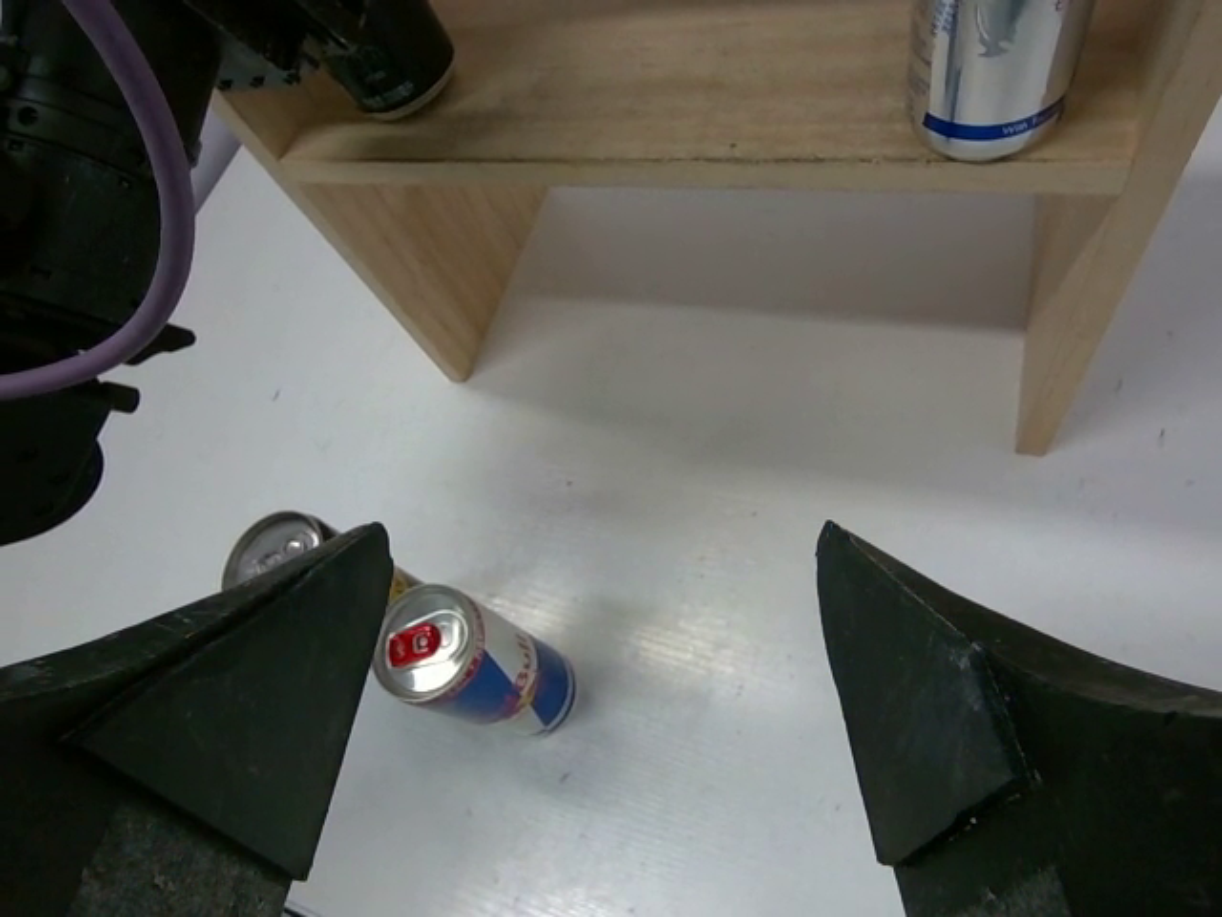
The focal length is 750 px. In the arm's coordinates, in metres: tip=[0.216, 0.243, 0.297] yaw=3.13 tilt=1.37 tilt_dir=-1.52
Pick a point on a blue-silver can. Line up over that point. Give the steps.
Blue-silver can: at (451, 658)
Spot straight below the gripper: (781, 734)
Gap right in the picture ≈ -0.121 m
Gap up in the picture ≈ 0.019 m
Picture right, in the arm's axes = (cos(yaw), sin(yaw)) = (cos(3.13), sin(3.13)) = (-1.000, 0.012)
Picture up, in the arm's axes = (-sin(yaw), cos(yaw)) = (-0.012, -1.000)
Move = gap right × picture right + gap up × picture up = -0.121 × (-1.000, 0.012) + 0.019 × (-0.012, -1.000) = (0.121, -0.020) m
Target = tip + move = (0.216, 0.243) + (0.121, -0.020) = (0.337, 0.223) m
Length of the move = √(0.121² + (-0.020)²) = 0.123 m
Lined up before moving (within 0.02 m)? 0.123 ≥ 0.02, so no
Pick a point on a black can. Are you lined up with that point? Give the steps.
Black can: at (396, 65)
Spot straight below the gripper: (781, 734)
Gap right in the picture ≈ -0.117 m
Gap up in the picture ≈ 0.255 m
Picture right, in the arm's axes = (cos(yaw), sin(yaw)) = (cos(3.13), sin(3.13)) = (-1.000, 0.012)
Picture up, in the arm's axes = (-sin(yaw), cos(yaw)) = (-0.012, -1.000)
Move = gap right × picture right + gap up × picture up = -0.117 × (-1.000, 0.012) + 0.255 × (-0.012, -1.000) = (0.114, -0.256) m
Target = tip + move = (0.216, 0.243) + (0.114, -0.256) = (0.330, -0.013) m
Length of the move = √(0.114² + (-0.256)²) = 0.280 m
Lined up (within 0.02 m)? 0.280 ≥ 0.02, so no
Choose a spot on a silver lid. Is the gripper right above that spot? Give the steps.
Silver lid: at (281, 535)
Spot straight below the gripper: (781, 734)
Gap right in the picture ≈ -0.210 m
Gap up in the picture ≈ 0.077 m
Picture right, in the arm's axes = (cos(yaw), sin(yaw)) = (cos(3.13), sin(3.13)) = (-1.000, 0.012)
Picture up, in the arm's axes = (-sin(yaw), cos(yaw)) = (-0.012, -1.000)
Move = gap right × picture right + gap up × picture up = -0.210 × (-1.000, 0.012) + 0.077 × (-0.012, -1.000) = (0.209, -0.080) m
Target = tip + move = (0.216, 0.243) + (0.209, -0.080) = (0.425, 0.163) m
Length of the move = √(0.209² + (-0.080)²) = 0.224 m
Lined up (within 0.02 m)? 0.224 ≥ 0.02, so no
